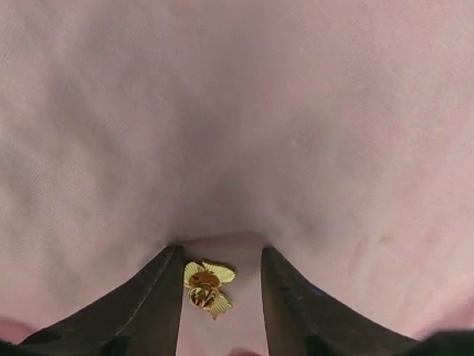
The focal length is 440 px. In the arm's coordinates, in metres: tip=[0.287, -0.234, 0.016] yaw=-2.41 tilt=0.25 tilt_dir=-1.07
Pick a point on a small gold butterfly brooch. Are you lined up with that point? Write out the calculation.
Small gold butterfly brooch: at (204, 276)
Going straight down, the gripper lands at: (220, 255)
Error right in the image ≈ -0.005 m
Error up in the image ≈ -0.007 m
Image right, in the arm's axes = (cos(yaw), sin(yaw)) = (cos(-2.41), sin(-2.41)) = (-0.744, -0.668)
Image up, in the arm's axes = (-sin(yaw), cos(yaw)) = (0.668, -0.744)
Move = error right × image right + error up × image up = -0.005 × (-0.744, -0.668) + (-0.007) × (0.668, -0.744) = (-0.001, 0.009) m
Goal = tip + move = (0.287, -0.234) + (-0.001, 0.009) = (0.286, -0.225) m
Length of the move = √((-0.001)² + 0.009²) = 0.009 m
Lined up (within 0.02 m)? 0.009 < 0.02, so yes
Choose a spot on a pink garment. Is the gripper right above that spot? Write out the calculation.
Pink garment: at (357, 102)
Going straight down, the gripper lands at: (220, 255)
Error right in the image ≈ 0.037 m
Error up in the image ≈ 0.057 m
Image right, in the arm's axes = (cos(yaw), sin(yaw)) = (cos(-2.41), sin(-2.41)) = (-0.744, -0.668)
Image up, in the arm's axes = (-sin(yaw), cos(yaw)) = (0.668, -0.744)
Move = error right × image right + error up × image up = 0.037 × (-0.744, -0.668) + 0.057 × (0.668, -0.744) = (0.011, -0.067) m
Goal = tip + move = (0.287, -0.234) + (0.011, -0.067) = (0.298, -0.301) m
Length of the move = √(0.011² + (-0.067)²) = 0.068 m
Lined up (within 0.02 m)? 0.068 ≥ 0.02, so no
